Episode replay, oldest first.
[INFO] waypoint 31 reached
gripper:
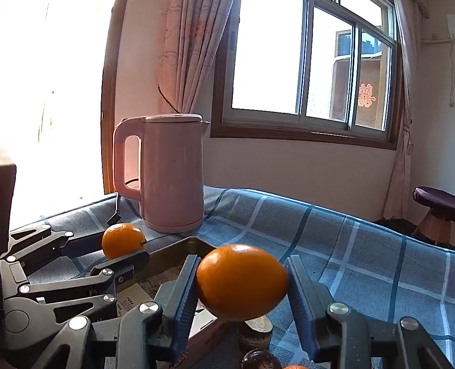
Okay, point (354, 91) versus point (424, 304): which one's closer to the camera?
Depth-wise, of point (354, 91) and point (424, 304), the nearer is point (424, 304).
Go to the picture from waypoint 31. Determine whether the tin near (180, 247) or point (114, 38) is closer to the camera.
For the tin near (180, 247) versus point (114, 38), closer to the camera is the tin near (180, 247).
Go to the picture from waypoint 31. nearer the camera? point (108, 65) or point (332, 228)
For point (108, 65) versus point (332, 228), closer to the camera is point (332, 228).
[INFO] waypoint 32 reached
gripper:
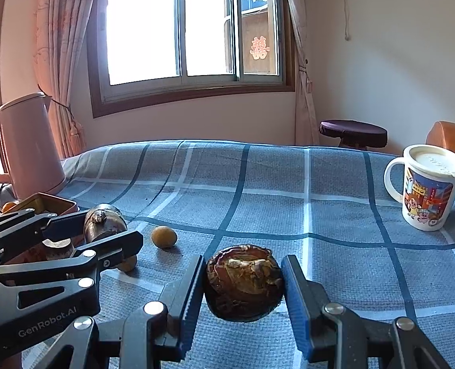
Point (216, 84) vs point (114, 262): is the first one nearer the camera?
No.
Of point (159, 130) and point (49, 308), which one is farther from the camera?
Comparing point (49, 308) with point (159, 130), the object at greater depth is point (159, 130).
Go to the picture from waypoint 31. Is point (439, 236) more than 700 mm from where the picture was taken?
Yes.
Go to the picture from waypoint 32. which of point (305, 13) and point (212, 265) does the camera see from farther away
Between point (305, 13) and point (212, 265), the more distant from the lens is point (305, 13).
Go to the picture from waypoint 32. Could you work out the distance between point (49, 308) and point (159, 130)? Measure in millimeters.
Taking depth into account, point (49, 308) and point (159, 130) are 1414 mm apart.
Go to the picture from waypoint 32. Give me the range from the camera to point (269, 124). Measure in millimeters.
Point (269, 124) sits 2092 mm from the camera.
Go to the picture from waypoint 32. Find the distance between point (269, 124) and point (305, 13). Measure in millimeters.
The actual distance between point (269, 124) and point (305, 13) is close to 1249 mm.
